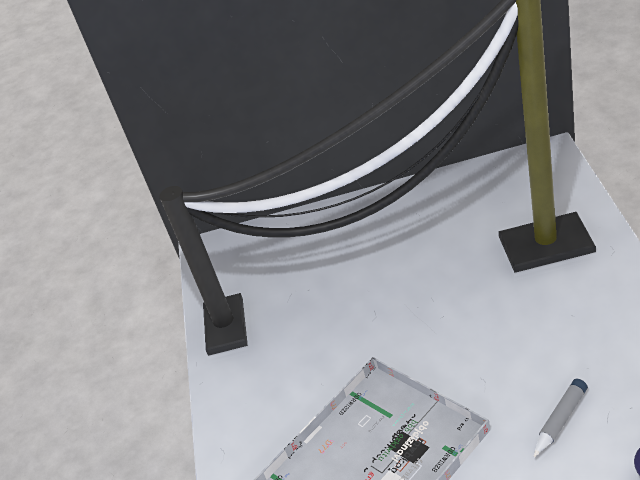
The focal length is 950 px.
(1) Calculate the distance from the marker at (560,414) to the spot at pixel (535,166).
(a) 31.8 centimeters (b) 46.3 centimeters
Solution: (a) 31.8 centimeters
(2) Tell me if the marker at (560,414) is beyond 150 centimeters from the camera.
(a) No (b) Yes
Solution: (a) No
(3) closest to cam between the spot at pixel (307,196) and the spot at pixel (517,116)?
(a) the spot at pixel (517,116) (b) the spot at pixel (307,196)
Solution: (b) the spot at pixel (307,196)
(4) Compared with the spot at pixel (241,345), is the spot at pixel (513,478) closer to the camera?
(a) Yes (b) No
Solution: (a) Yes
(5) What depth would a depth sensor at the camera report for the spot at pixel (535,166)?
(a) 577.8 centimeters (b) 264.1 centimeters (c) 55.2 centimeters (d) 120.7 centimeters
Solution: (d) 120.7 centimeters
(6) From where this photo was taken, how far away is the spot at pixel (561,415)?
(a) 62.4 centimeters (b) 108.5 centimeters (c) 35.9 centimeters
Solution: (b) 108.5 centimeters
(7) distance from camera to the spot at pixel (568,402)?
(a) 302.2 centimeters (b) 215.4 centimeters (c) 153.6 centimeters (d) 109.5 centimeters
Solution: (d) 109.5 centimeters
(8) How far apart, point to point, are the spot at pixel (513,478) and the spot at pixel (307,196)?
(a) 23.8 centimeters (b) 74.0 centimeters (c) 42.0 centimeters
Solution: (c) 42.0 centimeters
